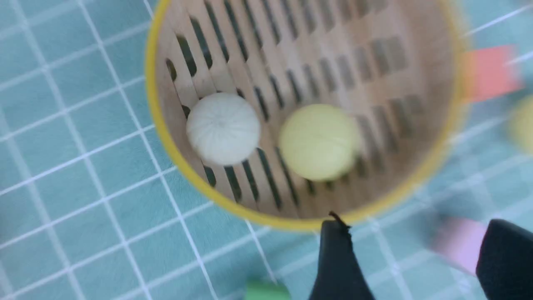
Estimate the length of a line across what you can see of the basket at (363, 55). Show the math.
True span: about 21.1 cm
Opposite edges: (152, 115), (460, 115)
Span in pixels = 460 - 152 = 308 px
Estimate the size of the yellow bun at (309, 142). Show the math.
True span: about 5.9 cm
Opposite edges: (279, 142), (359, 142)
Span in pixels = 359 - 279 = 80 px
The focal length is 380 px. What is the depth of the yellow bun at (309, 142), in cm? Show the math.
Depth = focal length * true span / span in pixels = 380 * 5.9 / 80 = 28.0 cm
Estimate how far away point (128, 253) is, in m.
0.311
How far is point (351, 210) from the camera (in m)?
0.285
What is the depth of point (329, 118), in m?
0.267
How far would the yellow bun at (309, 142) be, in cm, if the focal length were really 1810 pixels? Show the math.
Depth = focal length * true span / span in pixels = 1810 * 5.9 / 80 = 133.5 cm
